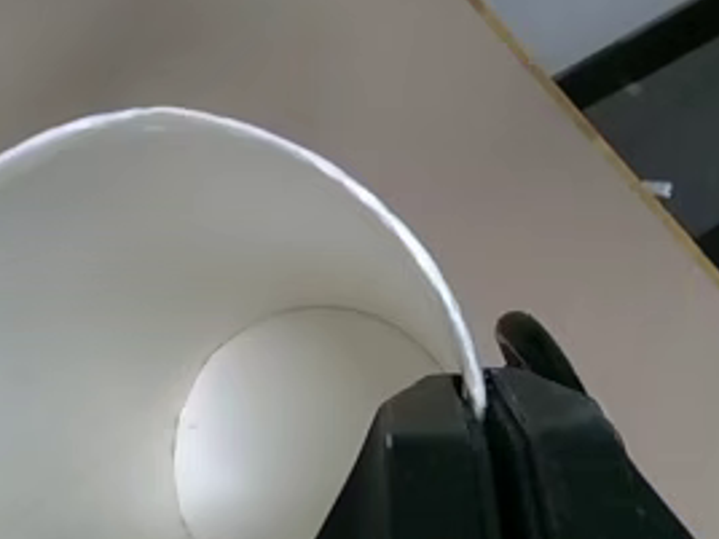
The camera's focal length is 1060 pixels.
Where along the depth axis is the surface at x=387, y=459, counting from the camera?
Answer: 7.2 centimetres
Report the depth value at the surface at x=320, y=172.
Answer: 9.5 centimetres
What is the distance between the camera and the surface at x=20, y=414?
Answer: 12.9 centimetres
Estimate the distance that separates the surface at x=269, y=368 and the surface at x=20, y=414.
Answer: 4.3 centimetres
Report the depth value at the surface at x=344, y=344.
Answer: 15.7 centimetres
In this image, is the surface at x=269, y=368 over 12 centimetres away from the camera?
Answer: Yep
